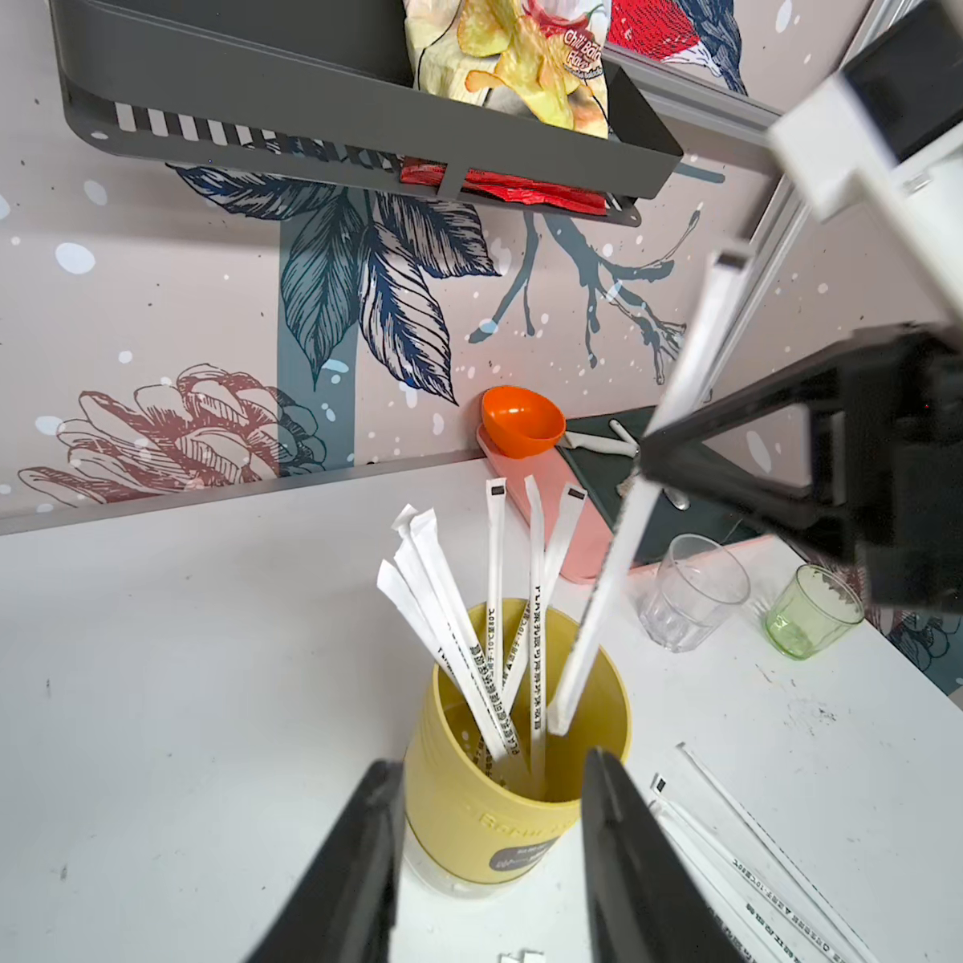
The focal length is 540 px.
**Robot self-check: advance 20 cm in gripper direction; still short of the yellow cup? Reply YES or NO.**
NO

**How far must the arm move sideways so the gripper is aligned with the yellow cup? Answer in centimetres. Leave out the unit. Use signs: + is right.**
-0.5

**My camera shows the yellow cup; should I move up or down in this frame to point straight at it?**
down

